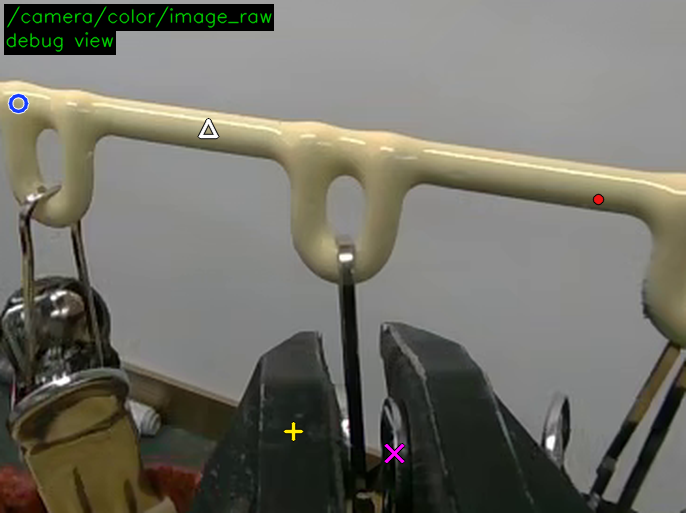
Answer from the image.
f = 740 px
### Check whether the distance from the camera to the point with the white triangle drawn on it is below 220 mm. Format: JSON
{"value": true}

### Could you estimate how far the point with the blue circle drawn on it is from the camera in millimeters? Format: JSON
{"value_mm": 117}

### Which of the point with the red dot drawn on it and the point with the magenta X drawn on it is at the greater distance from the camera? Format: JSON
{"value": "point with the red dot drawn on it"}

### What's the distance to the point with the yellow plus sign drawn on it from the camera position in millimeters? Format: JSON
{"value_mm": 73}

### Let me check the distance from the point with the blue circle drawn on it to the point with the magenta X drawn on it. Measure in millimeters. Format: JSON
{"value_mm": 83}

